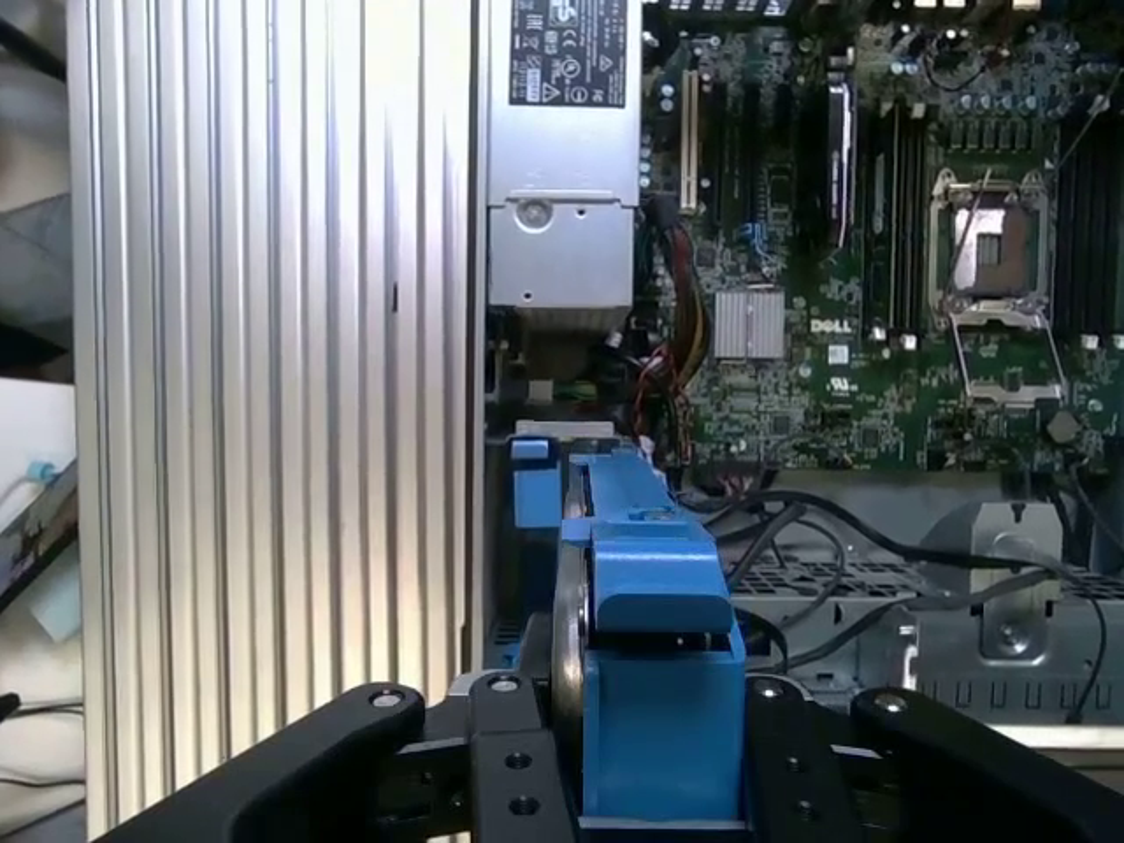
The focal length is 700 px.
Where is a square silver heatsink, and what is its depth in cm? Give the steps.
Location: (750, 327)
Edge pixels: (748, 288), (748, 359)
Apparent span = 359 − 288 = 71 px
True span ≈ 4.4 cm
Distance from the camera = focal length × true span / apparent span = 700 × 4.4 / 71 = 43.4 cm
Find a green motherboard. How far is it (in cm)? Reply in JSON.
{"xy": [791, 211], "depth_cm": 44.4}
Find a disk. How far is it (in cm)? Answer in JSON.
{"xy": [648, 582], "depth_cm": 10.1}
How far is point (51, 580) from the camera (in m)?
0.53
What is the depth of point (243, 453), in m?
0.47
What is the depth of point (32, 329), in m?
0.66
